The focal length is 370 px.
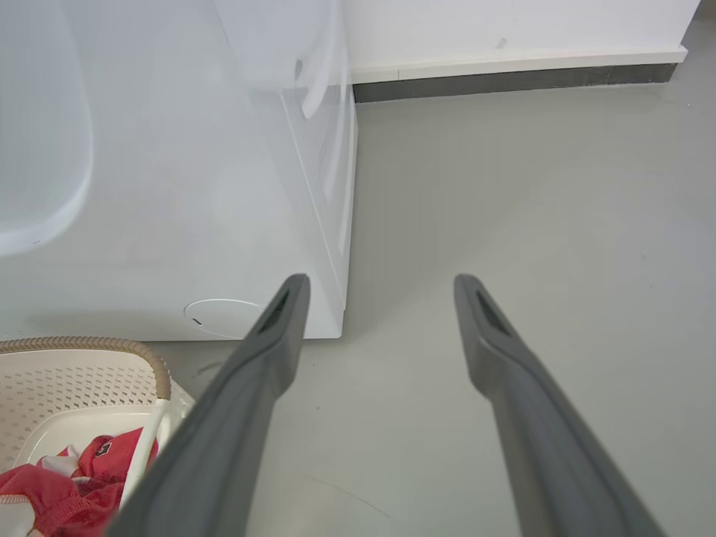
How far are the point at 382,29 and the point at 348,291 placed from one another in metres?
0.54

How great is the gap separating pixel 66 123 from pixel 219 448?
0.28 meters

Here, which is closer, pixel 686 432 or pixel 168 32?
pixel 168 32

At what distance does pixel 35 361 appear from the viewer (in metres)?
0.40

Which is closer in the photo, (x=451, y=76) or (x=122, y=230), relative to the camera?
(x=122, y=230)

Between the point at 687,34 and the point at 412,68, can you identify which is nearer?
the point at 412,68

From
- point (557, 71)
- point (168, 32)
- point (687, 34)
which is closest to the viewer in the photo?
point (168, 32)

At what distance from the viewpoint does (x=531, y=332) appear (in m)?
0.47

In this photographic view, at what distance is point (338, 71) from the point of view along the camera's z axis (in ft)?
1.84

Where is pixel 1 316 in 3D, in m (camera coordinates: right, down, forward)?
(-0.443, 0.060, 0.457)

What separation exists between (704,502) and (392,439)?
32.9cm

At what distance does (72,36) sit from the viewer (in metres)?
0.18

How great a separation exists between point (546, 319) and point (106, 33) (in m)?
0.52

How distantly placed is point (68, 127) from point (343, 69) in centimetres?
50.3

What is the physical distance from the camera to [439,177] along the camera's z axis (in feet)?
2.19

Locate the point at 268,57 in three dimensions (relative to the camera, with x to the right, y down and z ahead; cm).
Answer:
(-5.9, -13.8, 23.9)

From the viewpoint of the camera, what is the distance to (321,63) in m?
0.43

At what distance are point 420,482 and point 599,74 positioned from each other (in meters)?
0.86

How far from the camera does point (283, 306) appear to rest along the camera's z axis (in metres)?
0.10

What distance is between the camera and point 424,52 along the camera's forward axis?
74.4cm

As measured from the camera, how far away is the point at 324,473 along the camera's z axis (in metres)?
0.41

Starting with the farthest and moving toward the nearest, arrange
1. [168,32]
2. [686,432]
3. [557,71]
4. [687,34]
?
1. [687,34]
2. [557,71]
3. [686,432]
4. [168,32]

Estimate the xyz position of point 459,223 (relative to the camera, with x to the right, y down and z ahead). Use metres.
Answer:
(0.166, -0.075, 0.599)
